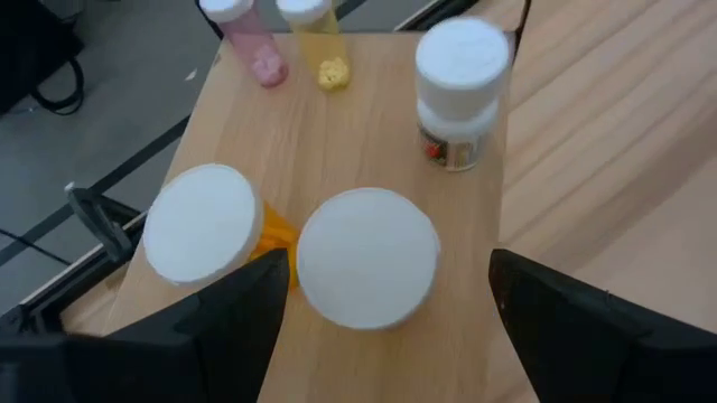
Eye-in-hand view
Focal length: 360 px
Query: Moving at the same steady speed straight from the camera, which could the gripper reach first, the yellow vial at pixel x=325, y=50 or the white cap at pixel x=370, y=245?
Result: the white cap
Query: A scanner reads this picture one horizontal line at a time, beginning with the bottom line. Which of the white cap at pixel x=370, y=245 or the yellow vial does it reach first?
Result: the white cap
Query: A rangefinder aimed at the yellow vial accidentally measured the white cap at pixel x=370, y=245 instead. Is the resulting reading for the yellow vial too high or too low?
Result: too low
